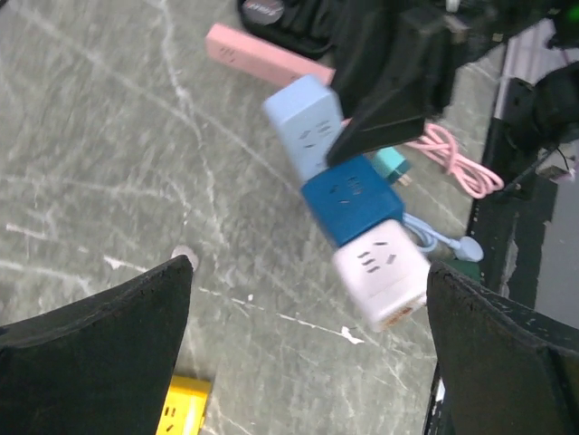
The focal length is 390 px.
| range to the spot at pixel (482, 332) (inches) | 3.6 |
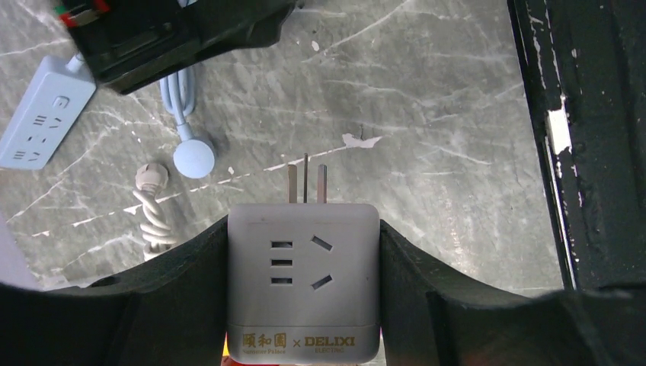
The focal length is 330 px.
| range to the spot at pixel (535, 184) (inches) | 9.1 |
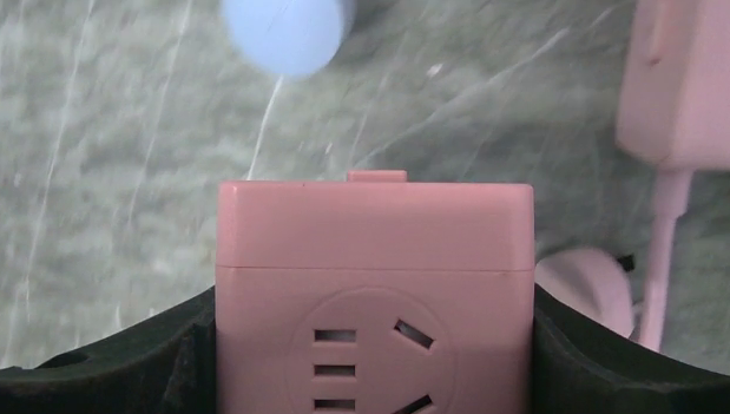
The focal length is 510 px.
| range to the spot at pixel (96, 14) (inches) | 7.5 |
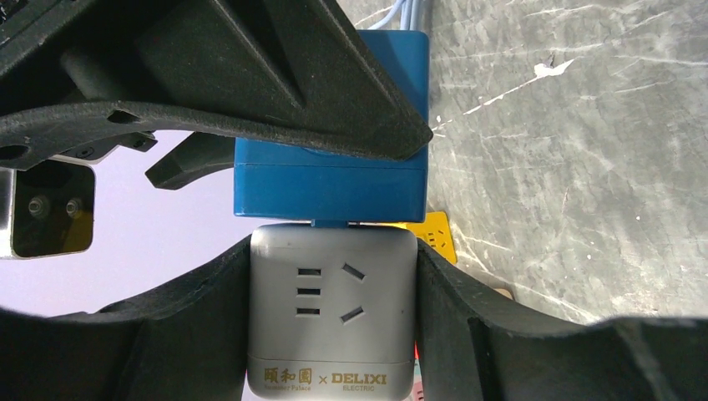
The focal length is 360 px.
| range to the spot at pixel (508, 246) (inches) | 13.1 |
